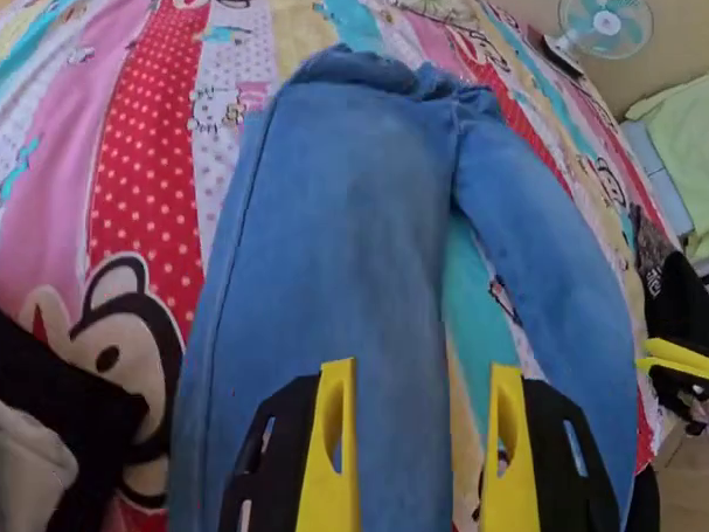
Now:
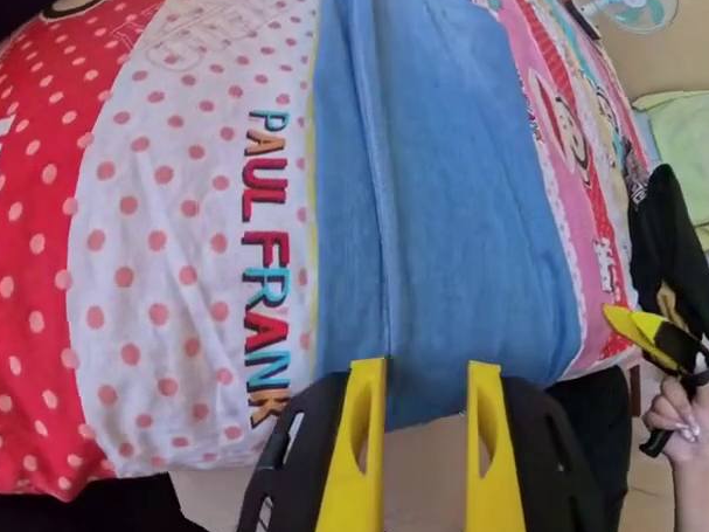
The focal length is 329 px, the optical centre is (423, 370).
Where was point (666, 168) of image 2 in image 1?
[674, 252]
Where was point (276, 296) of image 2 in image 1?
out of view
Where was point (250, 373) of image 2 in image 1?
out of view
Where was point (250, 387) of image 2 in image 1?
out of view
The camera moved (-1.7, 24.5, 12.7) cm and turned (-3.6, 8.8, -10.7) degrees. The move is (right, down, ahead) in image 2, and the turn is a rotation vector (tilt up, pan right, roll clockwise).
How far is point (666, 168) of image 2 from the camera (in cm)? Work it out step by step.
In image 1: (674, 252)
Lens distortion: too large to triangulate
Estimated depth ≈ 52.0 cm
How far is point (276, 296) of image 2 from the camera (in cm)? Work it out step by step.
In image 1: out of view, so can't triangulate
Estimated depth ≈ 13.9 cm
